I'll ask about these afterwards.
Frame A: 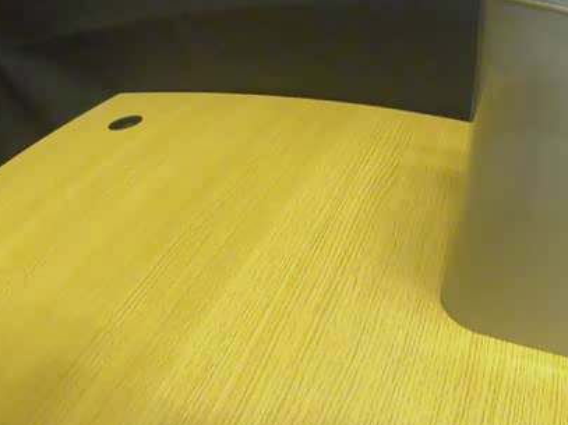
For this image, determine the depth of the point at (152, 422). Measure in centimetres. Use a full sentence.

Looking through the camera, the point at (152, 422) is about 21.7 centimetres away.

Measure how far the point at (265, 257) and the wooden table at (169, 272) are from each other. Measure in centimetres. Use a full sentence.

Taking depth into account, the point at (265, 257) and the wooden table at (169, 272) are 7.5 centimetres apart.

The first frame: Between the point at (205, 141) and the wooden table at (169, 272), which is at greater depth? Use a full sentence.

Comparing the point at (205, 141) with the wooden table at (169, 272), the object at greater depth is the point at (205, 141).

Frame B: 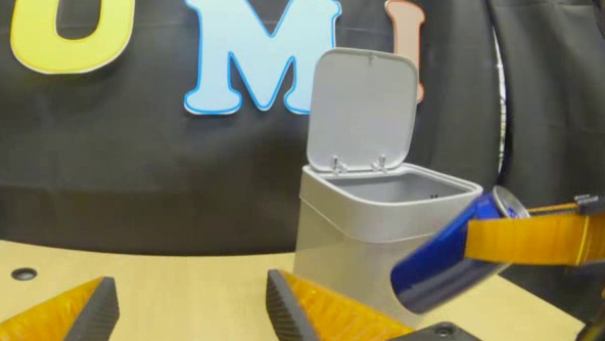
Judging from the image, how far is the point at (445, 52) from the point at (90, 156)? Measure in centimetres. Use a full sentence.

Taking depth into account, the point at (445, 52) and the point at (90, 156) are 92.3 centimetres apart.

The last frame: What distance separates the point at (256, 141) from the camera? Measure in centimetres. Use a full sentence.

The depth of the point at (256, 141) is 66.8 centimetres.

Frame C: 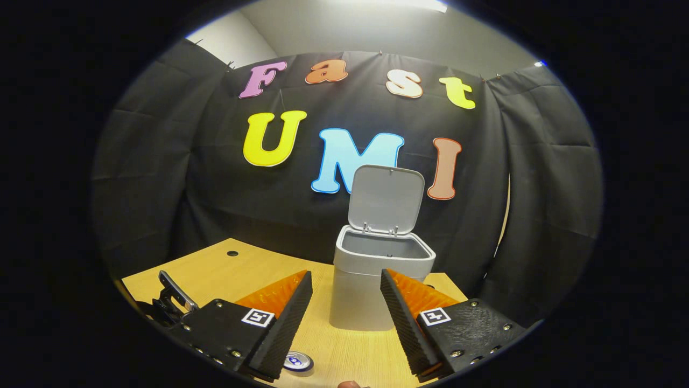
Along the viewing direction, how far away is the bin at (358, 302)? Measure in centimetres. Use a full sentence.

The bin at (358, 302) has a depth from the camera of 27.4 centimetres.

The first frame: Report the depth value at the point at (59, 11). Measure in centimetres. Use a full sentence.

The scene depth at the point at (59, 11) is 66.2 centimetres.

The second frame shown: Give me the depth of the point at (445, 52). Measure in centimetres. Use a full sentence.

From the look of it, the point at (445, 52) is 79.0 centimetres from the camera.

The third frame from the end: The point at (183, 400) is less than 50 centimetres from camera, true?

Yes.

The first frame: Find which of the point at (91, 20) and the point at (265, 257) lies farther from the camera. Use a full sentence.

When the point at (91, 20) and the point at (265, 257) are compared by camera distance, the farther is the point at (91, 20).

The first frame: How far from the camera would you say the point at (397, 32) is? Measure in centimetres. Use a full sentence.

The point at (397, 32) appears at a camera distance of 55.0 centimetres.

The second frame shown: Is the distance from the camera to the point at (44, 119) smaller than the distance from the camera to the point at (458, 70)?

Yes.

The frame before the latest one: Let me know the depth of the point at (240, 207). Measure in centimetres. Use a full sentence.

The distance from the camera to the point at (240, 207) is 68.9 centimetres.

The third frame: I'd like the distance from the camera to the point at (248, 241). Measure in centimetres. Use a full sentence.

From where the picture was taken, the point at (248, 241) is about 73.6 centimetres away.

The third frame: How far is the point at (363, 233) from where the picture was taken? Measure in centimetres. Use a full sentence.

From the look of it, the point at (363, 233) is 46.0 centimetres from the camera.

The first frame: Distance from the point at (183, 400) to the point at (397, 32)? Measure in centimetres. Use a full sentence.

The 3D distance between the point at (397, 32) and the point at (183, 400) comes to 55.7 centimetres.

